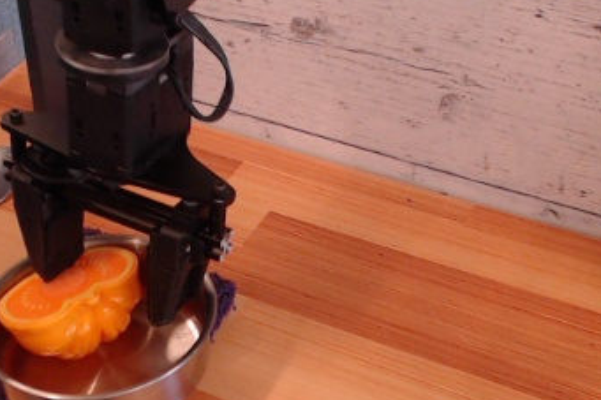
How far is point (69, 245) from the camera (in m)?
0.456
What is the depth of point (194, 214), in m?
0.400
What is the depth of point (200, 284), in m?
0.438
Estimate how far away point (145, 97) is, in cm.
38.7
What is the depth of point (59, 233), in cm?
44.5
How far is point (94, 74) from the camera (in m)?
0.368
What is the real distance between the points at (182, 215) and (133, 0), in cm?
8.2
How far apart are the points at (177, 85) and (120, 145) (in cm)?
3.5
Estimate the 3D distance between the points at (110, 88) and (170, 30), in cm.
3.7
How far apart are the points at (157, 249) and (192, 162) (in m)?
0.036
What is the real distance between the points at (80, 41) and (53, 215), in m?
0.087
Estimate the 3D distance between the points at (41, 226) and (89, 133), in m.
0.055
